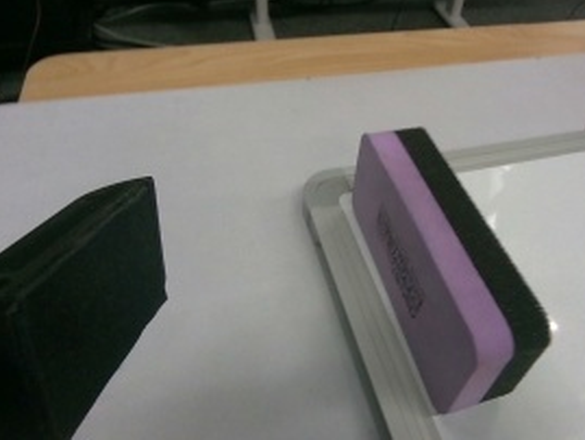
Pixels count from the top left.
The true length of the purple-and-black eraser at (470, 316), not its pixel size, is 106 millimeters.
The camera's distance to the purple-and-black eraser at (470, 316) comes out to 143 millimeters.
